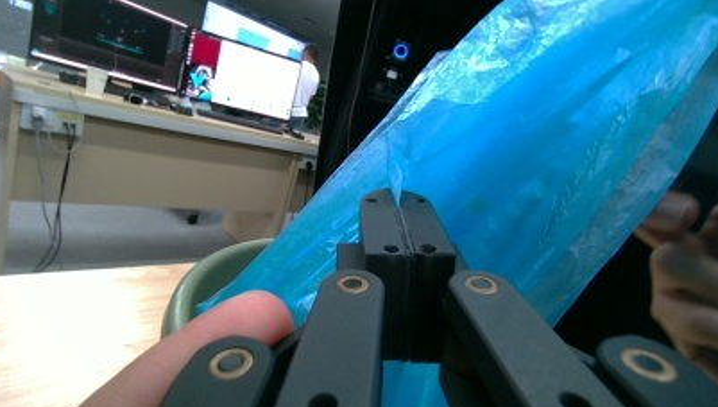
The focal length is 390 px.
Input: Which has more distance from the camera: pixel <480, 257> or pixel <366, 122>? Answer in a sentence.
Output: The more distant is pixel <366, 122>.
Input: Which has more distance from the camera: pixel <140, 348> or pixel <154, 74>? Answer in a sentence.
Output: The more distant is pixel <154, 74>.
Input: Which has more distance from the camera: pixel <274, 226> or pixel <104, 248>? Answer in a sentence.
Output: The more distant is pixel <274, 226>.
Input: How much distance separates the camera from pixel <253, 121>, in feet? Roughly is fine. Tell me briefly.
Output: Approximately 7 feet.
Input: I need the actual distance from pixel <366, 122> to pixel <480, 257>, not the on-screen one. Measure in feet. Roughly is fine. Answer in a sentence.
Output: The distance is about 5 feet.
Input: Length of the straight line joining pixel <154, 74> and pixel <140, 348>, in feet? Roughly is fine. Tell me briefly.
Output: roughly 6 feet
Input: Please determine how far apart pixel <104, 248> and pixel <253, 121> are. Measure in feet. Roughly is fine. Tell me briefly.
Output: Around 3 feet.
